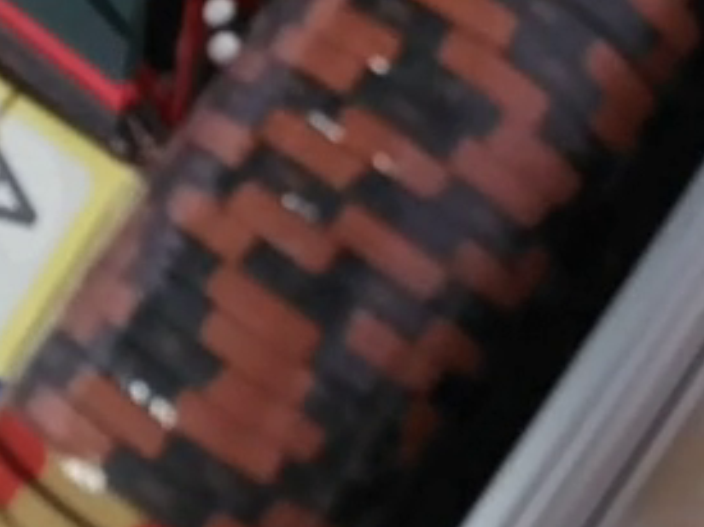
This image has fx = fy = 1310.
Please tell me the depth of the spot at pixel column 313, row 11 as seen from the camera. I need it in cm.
10.5 centimeters.

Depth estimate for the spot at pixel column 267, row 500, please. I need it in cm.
9.9 centimeters.

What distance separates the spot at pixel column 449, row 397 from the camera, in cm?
10.4 centimeters.

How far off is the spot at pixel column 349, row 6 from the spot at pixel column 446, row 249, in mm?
21 millimeters.

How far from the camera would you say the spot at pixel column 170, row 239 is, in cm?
10.2 centimeters.

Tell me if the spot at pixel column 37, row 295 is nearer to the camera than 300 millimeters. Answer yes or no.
Yes.

